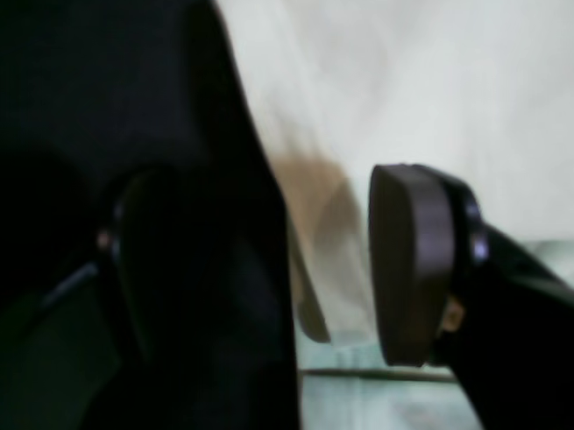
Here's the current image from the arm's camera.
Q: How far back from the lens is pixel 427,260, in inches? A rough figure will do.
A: Around 3in.
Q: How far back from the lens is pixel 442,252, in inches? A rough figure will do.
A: 3in from the camera.
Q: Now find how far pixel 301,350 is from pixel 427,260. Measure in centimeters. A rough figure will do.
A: I get 10cm.
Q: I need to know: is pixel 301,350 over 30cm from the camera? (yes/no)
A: No.
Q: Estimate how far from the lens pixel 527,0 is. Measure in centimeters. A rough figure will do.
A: The camera is 14cm from pixel 527,0.
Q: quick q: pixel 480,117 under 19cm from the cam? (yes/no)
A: Yes.
